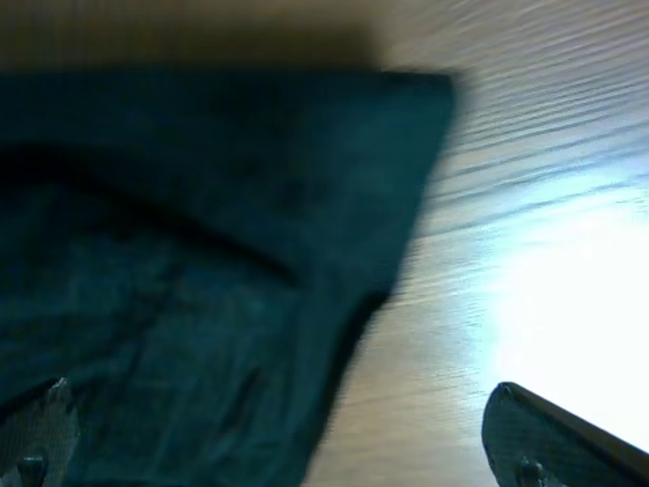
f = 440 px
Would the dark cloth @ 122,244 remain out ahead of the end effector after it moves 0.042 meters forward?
yes

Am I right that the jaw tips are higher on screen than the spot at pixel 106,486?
yes

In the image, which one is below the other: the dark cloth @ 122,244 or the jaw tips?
the jaw tips

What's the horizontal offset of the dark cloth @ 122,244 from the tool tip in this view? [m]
left 0.069

